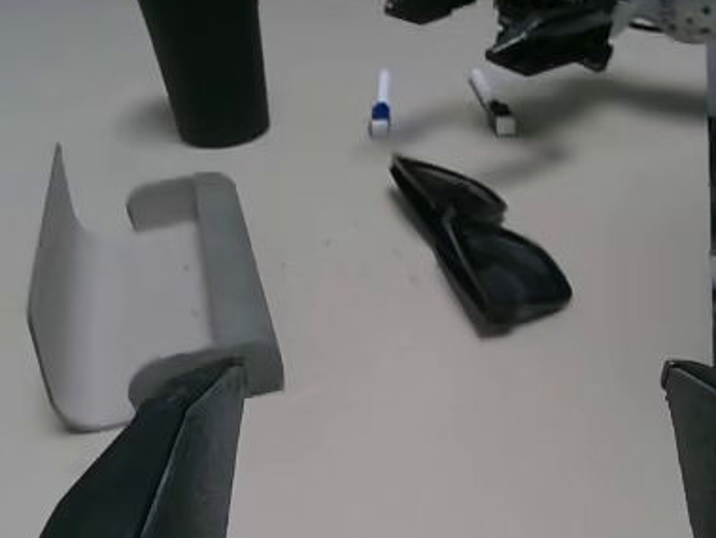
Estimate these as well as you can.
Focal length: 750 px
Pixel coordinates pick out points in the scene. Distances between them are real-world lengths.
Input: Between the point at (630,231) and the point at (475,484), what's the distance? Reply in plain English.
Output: Estimated: 18.2 cm.
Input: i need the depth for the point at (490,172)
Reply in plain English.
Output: 43.2 cm.
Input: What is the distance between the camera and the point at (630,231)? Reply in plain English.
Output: It's about 36.4 cm away.
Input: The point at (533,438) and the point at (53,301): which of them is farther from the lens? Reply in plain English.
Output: The point at (53,301) is more distant.
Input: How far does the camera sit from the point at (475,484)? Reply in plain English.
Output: Estimated at 23.8 cm.
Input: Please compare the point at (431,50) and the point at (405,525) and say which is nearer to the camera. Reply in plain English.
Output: The point at (405,525) is closer to the camera.
